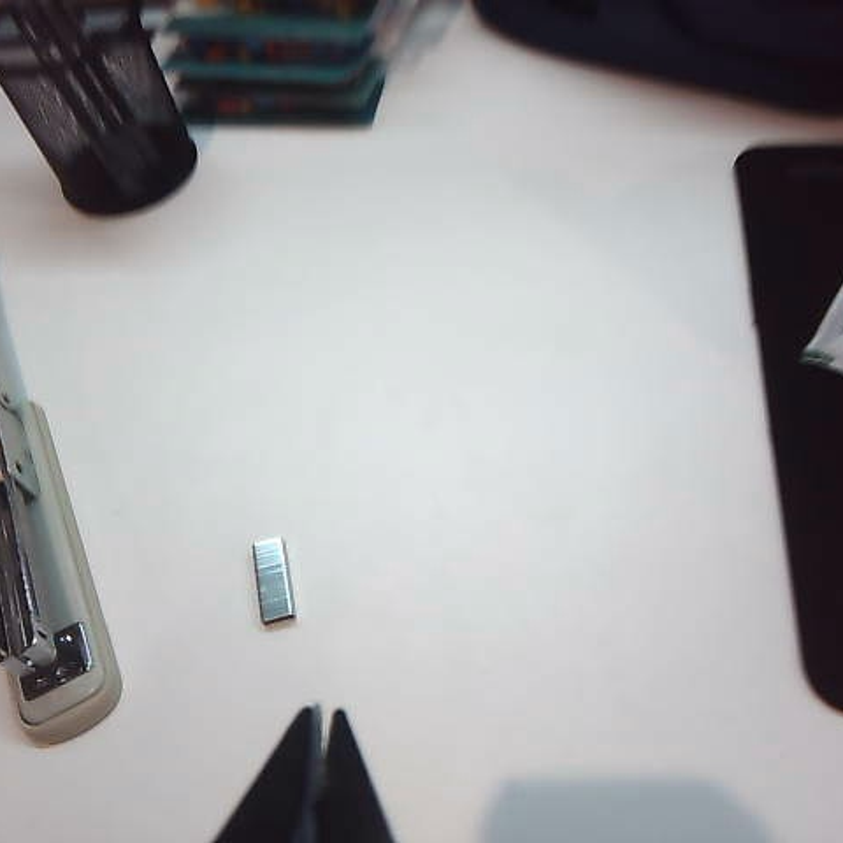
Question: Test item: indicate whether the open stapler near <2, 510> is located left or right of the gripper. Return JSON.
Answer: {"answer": "left"}

